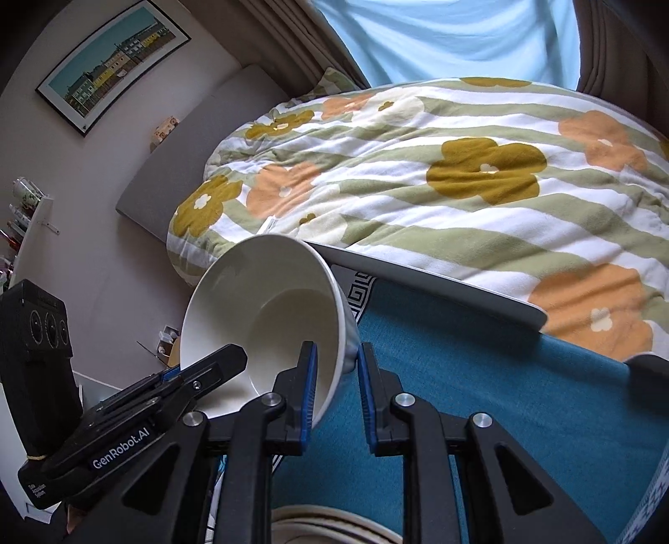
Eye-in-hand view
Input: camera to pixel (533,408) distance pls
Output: 0.137 metres.
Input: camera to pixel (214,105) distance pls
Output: 0.921 metres.
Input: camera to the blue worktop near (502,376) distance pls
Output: 0.162 metres.
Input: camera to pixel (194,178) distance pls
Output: 0.963 metres.
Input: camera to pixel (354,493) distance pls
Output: 0.173 metres.
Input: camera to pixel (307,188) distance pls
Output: 0.708 metres.
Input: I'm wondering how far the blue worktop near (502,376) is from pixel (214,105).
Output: 1.416 metres.
